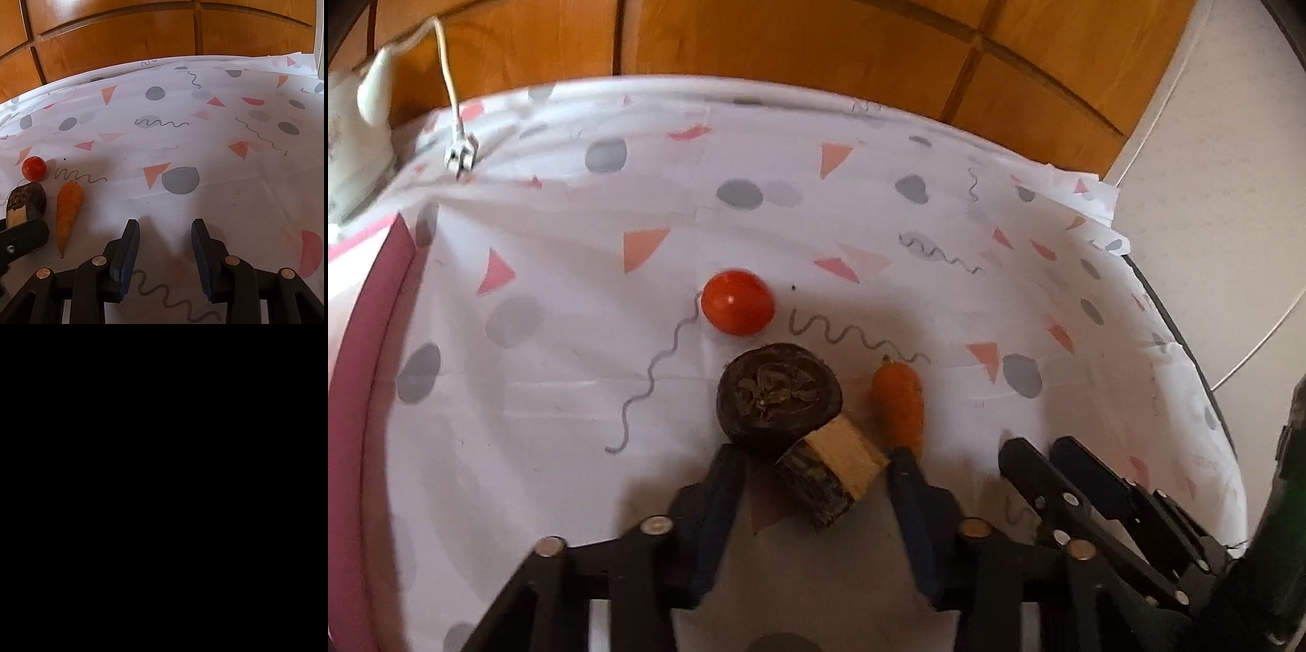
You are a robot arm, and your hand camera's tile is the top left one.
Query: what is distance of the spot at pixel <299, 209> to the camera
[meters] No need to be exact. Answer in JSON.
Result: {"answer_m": 0.12}
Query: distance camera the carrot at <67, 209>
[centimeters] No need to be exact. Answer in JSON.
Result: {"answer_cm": 13}
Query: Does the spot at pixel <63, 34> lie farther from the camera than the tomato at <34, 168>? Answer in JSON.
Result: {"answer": true}
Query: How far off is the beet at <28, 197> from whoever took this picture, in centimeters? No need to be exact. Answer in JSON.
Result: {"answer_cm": 13}
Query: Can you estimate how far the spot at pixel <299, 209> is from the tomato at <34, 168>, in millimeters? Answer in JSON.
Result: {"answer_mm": 246}
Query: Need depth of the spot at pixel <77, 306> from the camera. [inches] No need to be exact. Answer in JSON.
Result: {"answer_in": 2}
